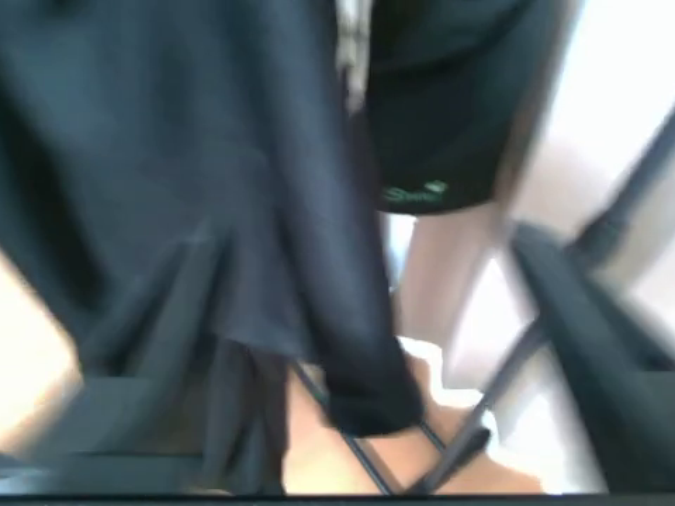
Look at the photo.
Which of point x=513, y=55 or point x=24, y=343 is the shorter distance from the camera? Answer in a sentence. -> Between point x=513, y=55 and point x=24, y=343, the one closer to the camera is point x=513, y=55.
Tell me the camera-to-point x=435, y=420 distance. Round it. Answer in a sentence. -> The camera is separated from point x=435, y=420 by 101 centimetres.
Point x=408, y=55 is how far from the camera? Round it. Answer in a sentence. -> Measured from the camera, point x=408, y=55 is 53 centimetres away.
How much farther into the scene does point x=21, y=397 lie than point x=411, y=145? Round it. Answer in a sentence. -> The depth of point x=21, y=397 exceeds that of point x=411, y=145 by 37 centimetres.
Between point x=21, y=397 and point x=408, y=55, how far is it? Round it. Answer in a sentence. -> Between point x=408, y=55 and point x=21, y=397, the distance is 103 centimetres.
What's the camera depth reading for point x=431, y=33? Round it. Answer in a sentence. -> Point x=431, y=33 lies at roughly 52 centimetres from the camera.
